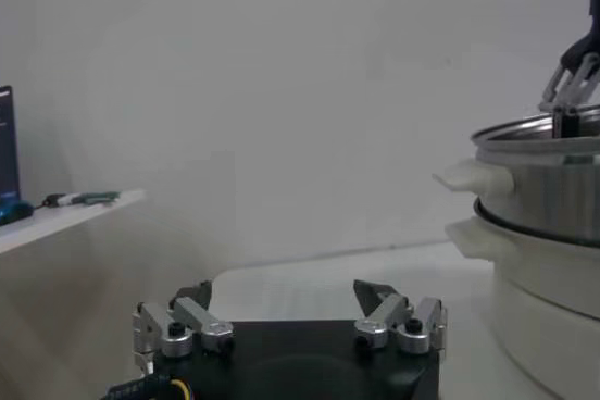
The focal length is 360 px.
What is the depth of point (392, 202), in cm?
68.0
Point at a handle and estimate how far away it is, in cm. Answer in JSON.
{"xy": [475, 176], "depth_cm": 29.3}
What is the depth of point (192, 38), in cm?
67.7
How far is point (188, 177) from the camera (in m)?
0.744
